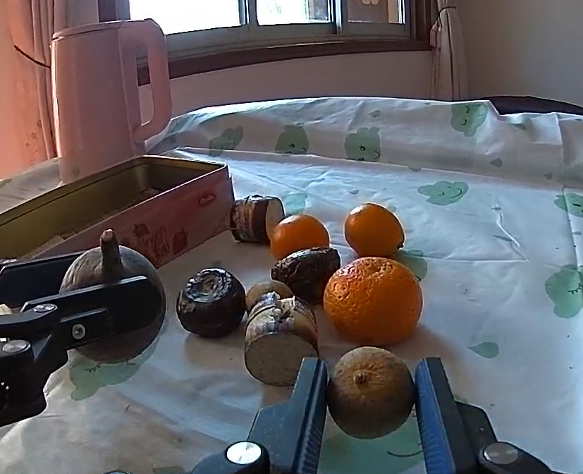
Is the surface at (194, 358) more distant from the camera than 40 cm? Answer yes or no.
no
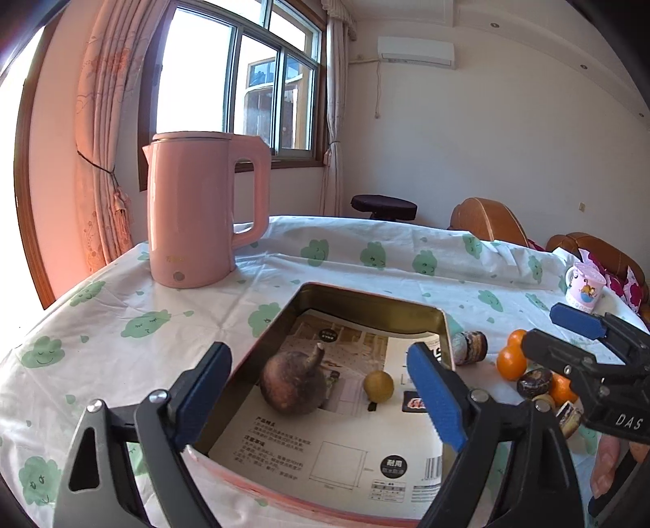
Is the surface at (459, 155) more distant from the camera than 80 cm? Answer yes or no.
yes
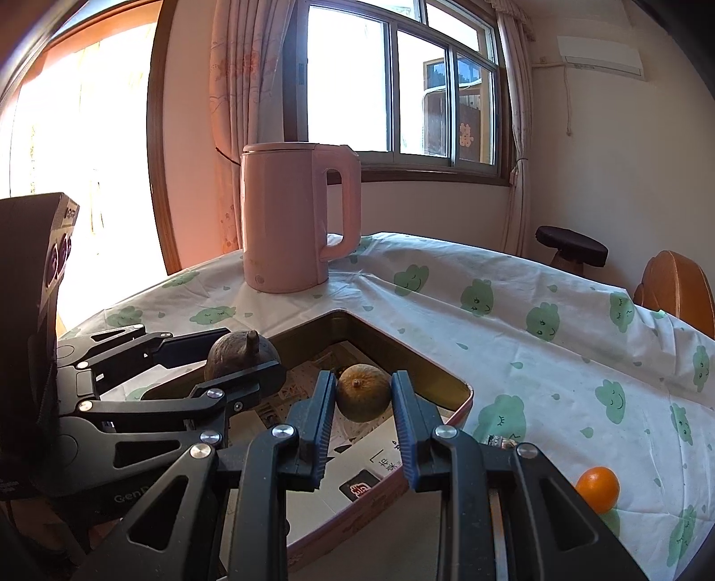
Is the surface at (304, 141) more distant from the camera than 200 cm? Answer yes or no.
no
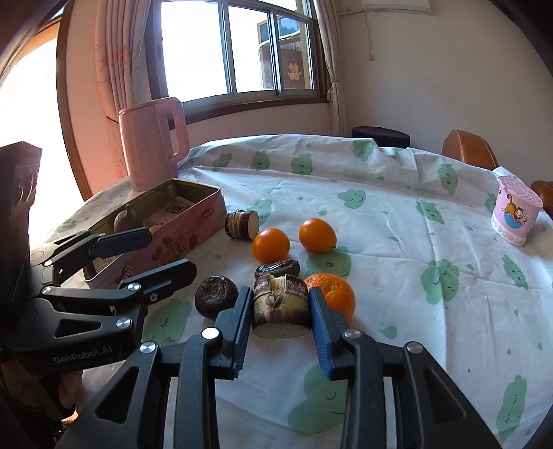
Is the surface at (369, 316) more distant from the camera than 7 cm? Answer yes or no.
yes
